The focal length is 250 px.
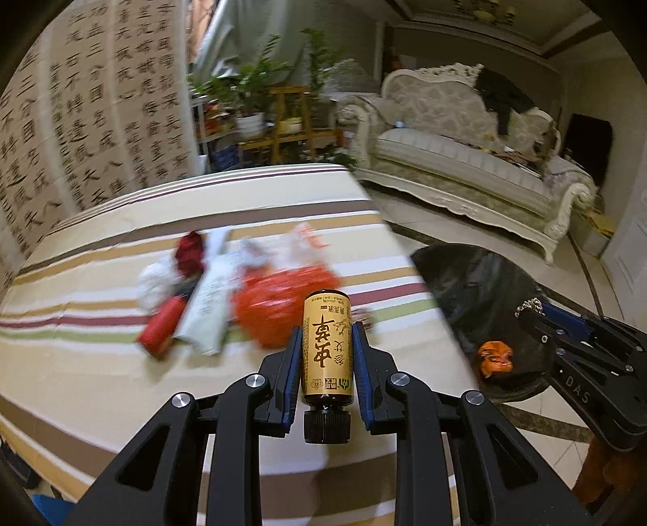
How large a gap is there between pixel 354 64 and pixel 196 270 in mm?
4058

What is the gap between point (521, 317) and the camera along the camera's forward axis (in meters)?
0.145

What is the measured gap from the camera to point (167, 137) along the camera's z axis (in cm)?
77.4

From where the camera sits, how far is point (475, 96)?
1.333 metres

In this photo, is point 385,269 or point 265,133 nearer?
point 385,269

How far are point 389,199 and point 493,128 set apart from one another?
3.610 feet

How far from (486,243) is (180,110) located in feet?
5.928

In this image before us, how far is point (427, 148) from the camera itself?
1293 mm

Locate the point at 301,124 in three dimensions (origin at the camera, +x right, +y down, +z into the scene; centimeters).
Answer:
(-13.5, -79.3, 115.6)

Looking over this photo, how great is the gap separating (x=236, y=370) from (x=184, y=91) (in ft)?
3.763

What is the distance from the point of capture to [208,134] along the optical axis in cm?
111.5

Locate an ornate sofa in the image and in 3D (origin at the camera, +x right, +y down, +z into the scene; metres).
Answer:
(465,162), at (0.825, -0.651, 1.202)

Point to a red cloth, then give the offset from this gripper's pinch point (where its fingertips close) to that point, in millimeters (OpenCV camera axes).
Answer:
[190, 251], offset (-122, -53, 69)

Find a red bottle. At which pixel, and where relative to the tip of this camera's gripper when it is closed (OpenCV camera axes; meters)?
(162, 328), offset (-0.121, 0.007, 0.021)

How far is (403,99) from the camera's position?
1651 mm

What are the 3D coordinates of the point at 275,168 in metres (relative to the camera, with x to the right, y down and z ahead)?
(-0.095, -0.192, 0.424)

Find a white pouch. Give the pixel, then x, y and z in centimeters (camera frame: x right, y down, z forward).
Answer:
(206,308), at (-8.9, 2.7, 16.9)

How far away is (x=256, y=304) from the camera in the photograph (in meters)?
0.141

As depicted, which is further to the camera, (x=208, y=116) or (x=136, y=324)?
(x=208, y=116)

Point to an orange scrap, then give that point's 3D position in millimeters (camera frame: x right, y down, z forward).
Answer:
(494, 357), at (264, 134, 308)

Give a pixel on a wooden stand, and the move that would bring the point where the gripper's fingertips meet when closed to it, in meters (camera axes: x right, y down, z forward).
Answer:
(283, 121), offset (-0.226, -0.823, 0.990)

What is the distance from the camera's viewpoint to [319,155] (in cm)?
151.6

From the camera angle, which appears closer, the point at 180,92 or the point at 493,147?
the point at 180,92
